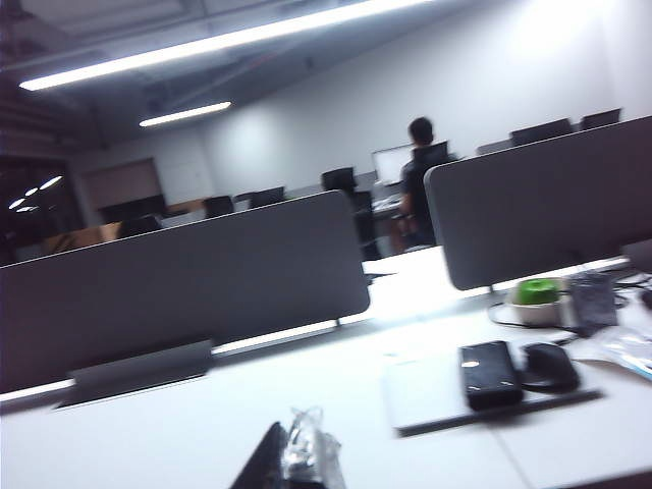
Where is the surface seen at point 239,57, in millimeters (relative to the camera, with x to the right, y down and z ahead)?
(-1128, -2278, 5708)

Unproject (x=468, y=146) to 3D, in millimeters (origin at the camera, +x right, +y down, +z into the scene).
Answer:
(1470, -1046, 5010)

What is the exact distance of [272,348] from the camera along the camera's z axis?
116.8cm

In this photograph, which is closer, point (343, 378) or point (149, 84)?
point (343, 378)

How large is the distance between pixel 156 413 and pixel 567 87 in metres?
4.944

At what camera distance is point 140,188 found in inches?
238.35

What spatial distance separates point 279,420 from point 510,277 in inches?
28.60

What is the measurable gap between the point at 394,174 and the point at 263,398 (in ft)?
11.297

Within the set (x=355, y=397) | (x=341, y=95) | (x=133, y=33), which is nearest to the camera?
(x=355, y=397)

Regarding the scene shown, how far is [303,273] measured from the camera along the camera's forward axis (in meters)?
1.178

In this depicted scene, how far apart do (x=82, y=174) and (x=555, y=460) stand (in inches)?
259.12

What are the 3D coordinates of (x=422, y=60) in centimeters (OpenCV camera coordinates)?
(97.5, -196.9, 501.5)

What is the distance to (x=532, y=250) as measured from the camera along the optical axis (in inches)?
47.08

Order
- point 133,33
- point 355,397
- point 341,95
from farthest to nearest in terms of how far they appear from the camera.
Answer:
1. point 341,95
2. point 133,33
3. point 355,397

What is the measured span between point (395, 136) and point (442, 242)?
4.249 m

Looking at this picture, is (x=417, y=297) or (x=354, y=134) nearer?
(x=417, y=297)

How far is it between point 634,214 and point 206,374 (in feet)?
3.719

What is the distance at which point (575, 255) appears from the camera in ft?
3.937

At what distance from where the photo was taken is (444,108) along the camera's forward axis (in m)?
5.024

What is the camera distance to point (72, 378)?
1.145 meters

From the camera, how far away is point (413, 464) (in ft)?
1.976

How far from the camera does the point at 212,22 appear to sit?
4.284m

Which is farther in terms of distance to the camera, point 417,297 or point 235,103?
point 235,103
